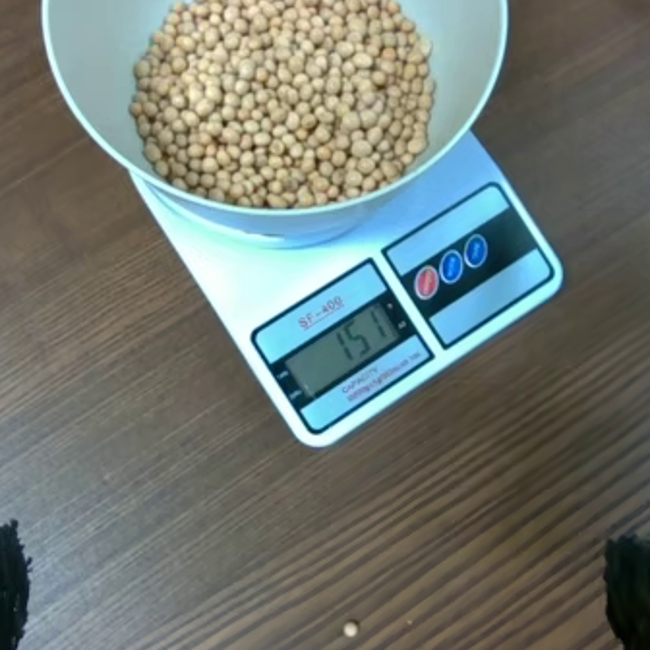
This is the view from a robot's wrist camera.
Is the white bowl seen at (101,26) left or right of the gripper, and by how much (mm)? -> For the white bowl seen at (101,26): 93 mm to the left.
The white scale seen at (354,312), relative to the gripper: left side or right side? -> Right, judging by the image.
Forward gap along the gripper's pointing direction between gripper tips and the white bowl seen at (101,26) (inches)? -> Approximately 8.3 in.
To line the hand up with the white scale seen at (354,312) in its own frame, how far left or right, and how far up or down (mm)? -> The alignment correction needed for the white scale seen at (354,312) in the gripper frame is 11 mm to the right and 43 mm down.
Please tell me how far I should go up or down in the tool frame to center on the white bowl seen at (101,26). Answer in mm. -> The TCP, moving up or down in the gripper's frame to center on the white bowl seen at (101,26), needs to go 77 mm up.
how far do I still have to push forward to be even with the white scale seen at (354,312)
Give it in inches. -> Still 7.7 in.
